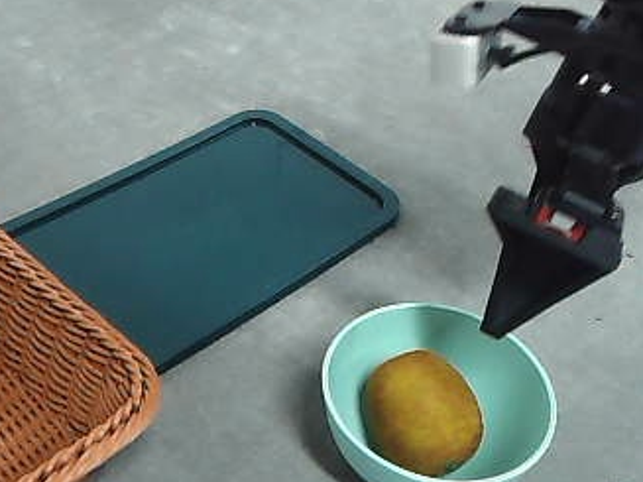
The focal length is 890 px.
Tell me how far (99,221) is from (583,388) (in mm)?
331

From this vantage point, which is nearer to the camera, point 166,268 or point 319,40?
point 166,268

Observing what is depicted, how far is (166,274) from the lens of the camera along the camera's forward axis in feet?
1.877

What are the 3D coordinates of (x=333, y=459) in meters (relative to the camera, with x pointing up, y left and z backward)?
(-0.120, -0.007, -0.484)

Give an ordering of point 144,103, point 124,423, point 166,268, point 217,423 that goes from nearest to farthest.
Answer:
point 124,423, point 217,423, point 166,268, point 144,103

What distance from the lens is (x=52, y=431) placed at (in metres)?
0.464

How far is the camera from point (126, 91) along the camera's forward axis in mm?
726

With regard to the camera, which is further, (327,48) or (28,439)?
(327,48)

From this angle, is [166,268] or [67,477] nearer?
[67,477]

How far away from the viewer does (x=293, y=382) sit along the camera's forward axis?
1.710ft

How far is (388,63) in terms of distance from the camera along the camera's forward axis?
2.628 ft

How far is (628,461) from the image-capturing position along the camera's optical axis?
19.98 inches

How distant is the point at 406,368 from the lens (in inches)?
18.90

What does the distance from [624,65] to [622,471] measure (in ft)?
0.752

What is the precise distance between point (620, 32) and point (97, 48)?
0.494m

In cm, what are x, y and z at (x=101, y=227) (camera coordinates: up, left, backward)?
(0.9, 14.9, -59.8)

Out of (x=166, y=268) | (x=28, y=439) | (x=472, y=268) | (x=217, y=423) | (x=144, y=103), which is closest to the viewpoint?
(x=28, y=439)

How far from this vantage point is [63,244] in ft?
1.905

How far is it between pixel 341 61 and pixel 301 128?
121 mm

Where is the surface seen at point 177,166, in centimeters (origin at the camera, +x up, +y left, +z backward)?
(5.5, 10.6, -65.7)

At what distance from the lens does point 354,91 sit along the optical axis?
76.5cm

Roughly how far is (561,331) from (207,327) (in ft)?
0.743

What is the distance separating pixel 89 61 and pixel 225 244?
0.832ft
